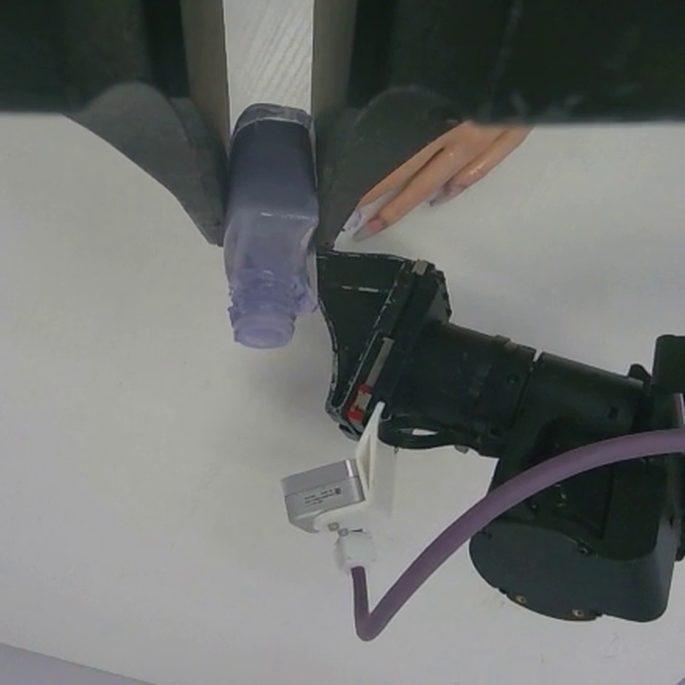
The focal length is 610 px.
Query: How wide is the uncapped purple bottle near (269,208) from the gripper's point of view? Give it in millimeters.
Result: ~18 mm.
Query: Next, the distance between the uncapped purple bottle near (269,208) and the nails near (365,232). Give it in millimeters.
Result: ~317 mm.
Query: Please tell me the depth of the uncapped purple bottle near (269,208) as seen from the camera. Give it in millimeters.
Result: ~116 mm.
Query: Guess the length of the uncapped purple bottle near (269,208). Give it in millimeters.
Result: ~51 mm.
